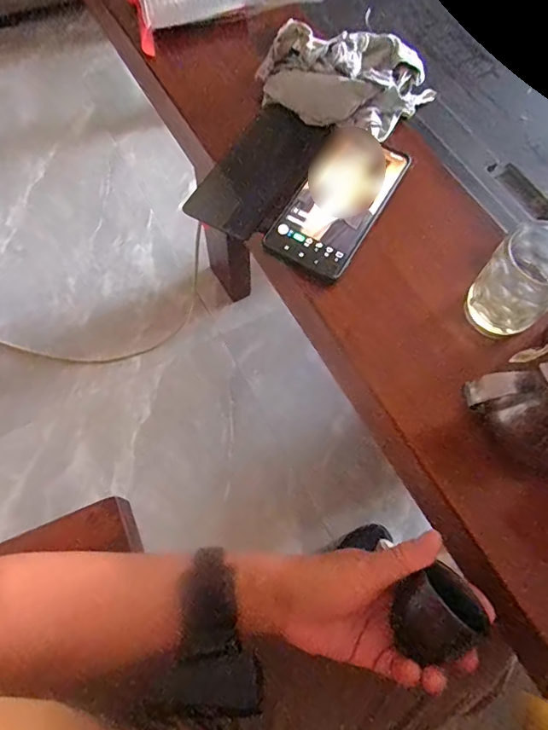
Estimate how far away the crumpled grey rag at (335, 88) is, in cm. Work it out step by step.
Edge pixels: (264, 59), (434, 100)
Real size ≈ 17.2 cm
Size in pixels = √((434 - 264)² + (100 - 59)²) = 175 px
Focal length ≈ 470 px
Distance from the camera = focal length · real size / size in pixels = 470 · 17.2 / 175 = 46.2 cm
